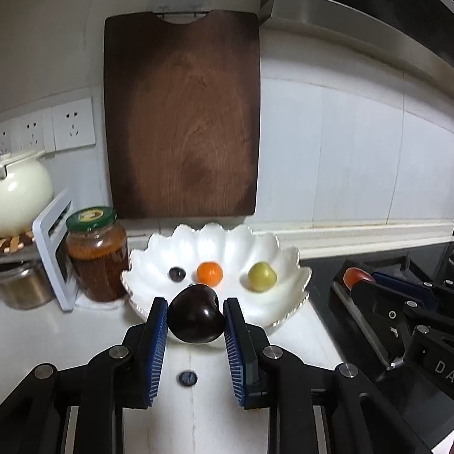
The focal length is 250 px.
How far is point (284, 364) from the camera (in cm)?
6.6
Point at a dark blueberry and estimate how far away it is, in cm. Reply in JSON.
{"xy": [176, 273], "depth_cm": 42.8}
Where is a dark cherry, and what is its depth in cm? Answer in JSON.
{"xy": [196, 320], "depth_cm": 10.9}
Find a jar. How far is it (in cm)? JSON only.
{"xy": [96, 240], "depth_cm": 35.2}
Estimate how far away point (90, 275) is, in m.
0.366
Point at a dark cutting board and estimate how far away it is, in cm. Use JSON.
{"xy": [180, 85], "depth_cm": 36.0}
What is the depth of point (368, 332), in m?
0.291
